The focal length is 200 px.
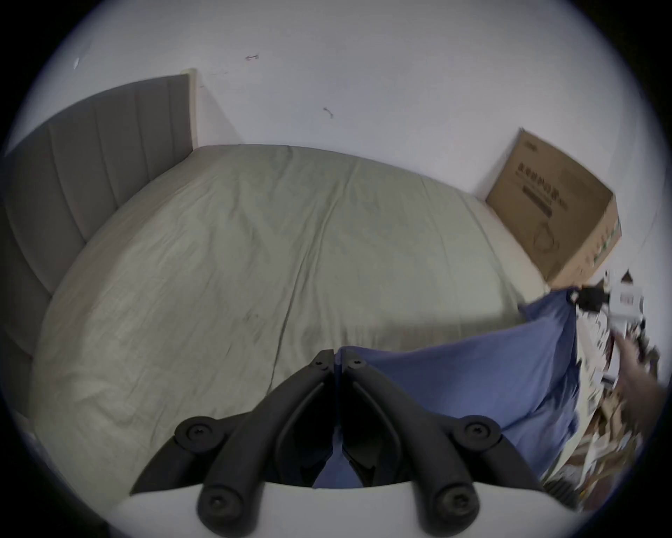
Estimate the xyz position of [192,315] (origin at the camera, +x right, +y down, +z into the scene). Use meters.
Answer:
(-0.184, 0.058, 0.208)

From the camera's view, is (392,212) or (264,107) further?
(264,107)

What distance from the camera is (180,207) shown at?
34.1cm

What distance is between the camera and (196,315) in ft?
0.690

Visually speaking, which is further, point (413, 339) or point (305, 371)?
point (413, 339)

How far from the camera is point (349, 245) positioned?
35.4 centimetres

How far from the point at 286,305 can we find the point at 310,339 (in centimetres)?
5.5

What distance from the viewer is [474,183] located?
0.840 meters

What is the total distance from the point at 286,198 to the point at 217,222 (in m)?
0.163

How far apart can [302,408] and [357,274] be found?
25.7 cm

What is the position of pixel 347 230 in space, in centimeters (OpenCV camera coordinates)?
(2.2, -7.6, 38.1)

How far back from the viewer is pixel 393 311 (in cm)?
27.8

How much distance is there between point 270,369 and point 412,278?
0.266 meters

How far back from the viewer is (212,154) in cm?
57.8

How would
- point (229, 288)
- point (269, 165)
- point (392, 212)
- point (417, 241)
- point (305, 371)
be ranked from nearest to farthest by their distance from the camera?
point (305, 371), point (229, 288), point (417, 241), point (392, 212), point (269, 165)

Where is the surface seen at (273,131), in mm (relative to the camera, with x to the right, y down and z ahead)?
(-262, -578, 675)

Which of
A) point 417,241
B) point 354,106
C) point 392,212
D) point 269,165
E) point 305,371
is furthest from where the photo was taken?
point 354,106

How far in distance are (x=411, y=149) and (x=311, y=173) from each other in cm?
52.4

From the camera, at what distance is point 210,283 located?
0.245 m

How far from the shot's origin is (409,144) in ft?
2.389

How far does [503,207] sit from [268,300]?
115.0 centimetres

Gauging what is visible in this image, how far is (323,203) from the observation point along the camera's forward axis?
434 mm

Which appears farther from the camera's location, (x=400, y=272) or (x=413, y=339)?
(x=400, y=272)
